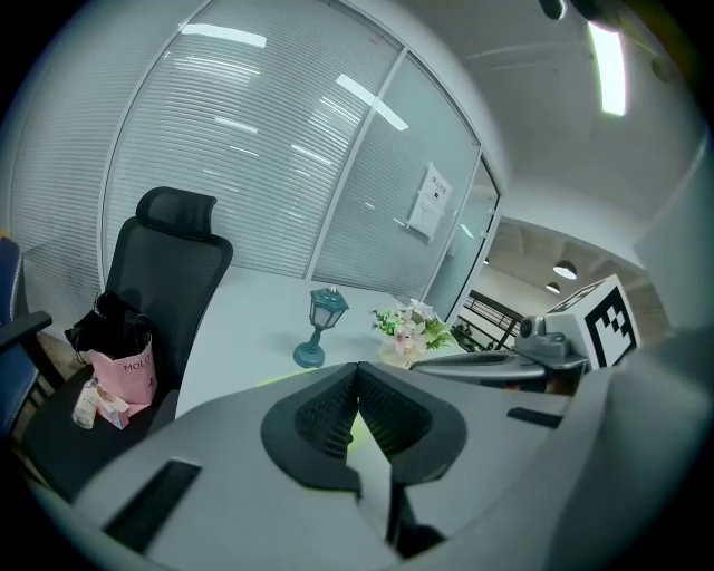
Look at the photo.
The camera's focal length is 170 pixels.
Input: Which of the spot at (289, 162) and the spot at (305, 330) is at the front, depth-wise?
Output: The spot at (305, 330)
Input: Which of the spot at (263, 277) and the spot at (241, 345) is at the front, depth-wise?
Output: The spot at (241, 345)
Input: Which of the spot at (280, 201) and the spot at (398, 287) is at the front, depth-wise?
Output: The spot at (280, 201)
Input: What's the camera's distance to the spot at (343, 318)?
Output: ~0.616 m
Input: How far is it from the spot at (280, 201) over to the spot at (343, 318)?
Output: ~0.577 m
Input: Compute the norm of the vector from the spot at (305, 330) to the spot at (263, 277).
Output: ~0.375 m
